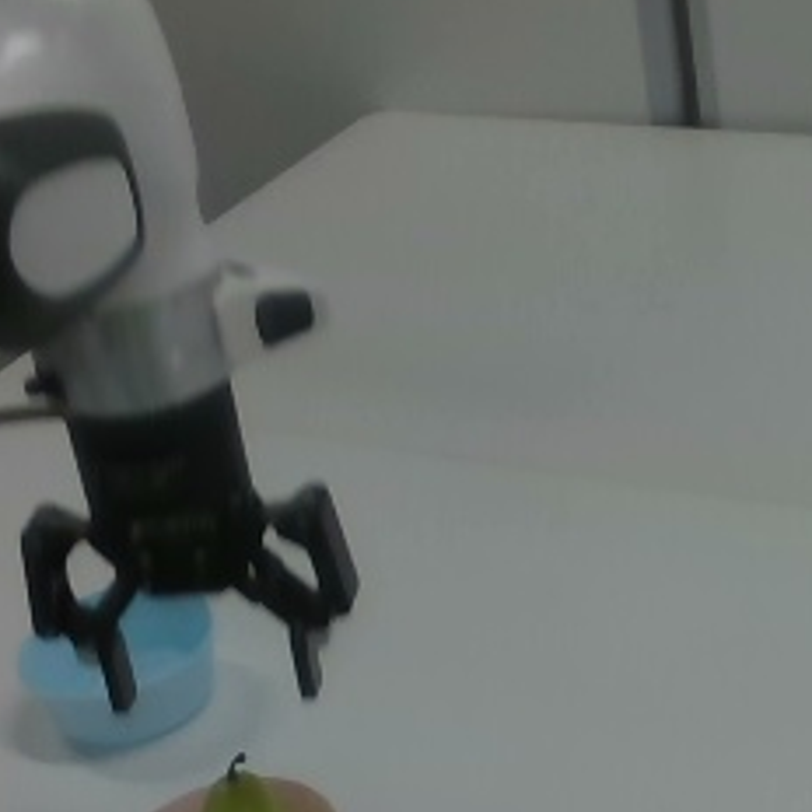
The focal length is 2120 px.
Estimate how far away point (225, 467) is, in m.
0.960
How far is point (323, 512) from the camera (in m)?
0.993
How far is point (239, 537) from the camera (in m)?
0.983
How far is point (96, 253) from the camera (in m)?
0.836
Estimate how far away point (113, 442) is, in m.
0.933
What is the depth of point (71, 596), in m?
1.024
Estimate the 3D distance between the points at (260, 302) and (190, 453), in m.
0.074
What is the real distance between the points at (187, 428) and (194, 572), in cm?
8.4
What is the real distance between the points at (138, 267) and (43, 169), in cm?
8.7
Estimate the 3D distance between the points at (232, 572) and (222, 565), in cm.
0.6
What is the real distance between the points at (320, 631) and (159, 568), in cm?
8.2
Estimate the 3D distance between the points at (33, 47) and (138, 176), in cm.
6.7
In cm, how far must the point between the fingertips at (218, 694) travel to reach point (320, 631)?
6.3
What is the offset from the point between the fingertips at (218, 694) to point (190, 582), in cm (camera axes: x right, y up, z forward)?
-0.5, 5.5, -4.3
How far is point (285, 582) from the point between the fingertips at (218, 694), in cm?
7.0
